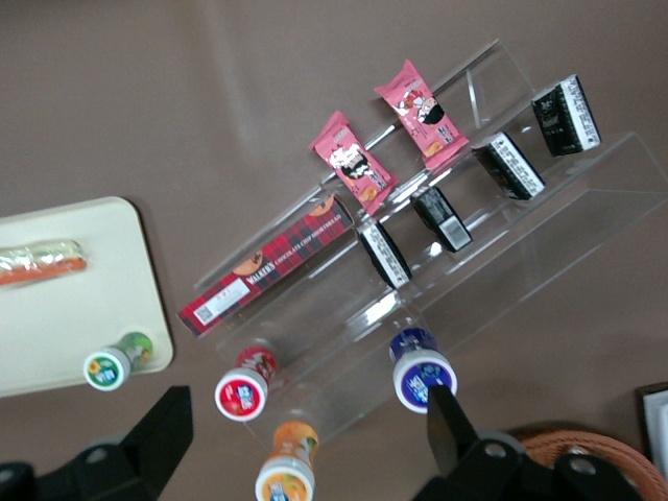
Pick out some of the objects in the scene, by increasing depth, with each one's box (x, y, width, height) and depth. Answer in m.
1. orange bottle: [256, 421, 62, 80]; 0.378 m
2. small black box: [532, 75, 69, 82]; 0.404 m
3. small black box: [473, 133, 72, 67]; 0.409 m
4. small black box: [411, 187, 61, 66]; 0.420 m
5. small black box: [358, 222, 54, 67]; 0.432 m
6. red plaid cookie box: [178, 197, 175, 140]; 0.461 m
7. pink snack packet: [375, 59, 93, 111]; 0.477 m
8. pink snack packet: [309, 111, 89, 104]; 0.498 m
9. brown wicker basket: [516, 430, 152, 71]; 0.563 m
10. clear acrylic display rack: [196, 42, 472, 404]; 0.573 m
11. white tray: [0, 197, 173, 200]; 0.612 m

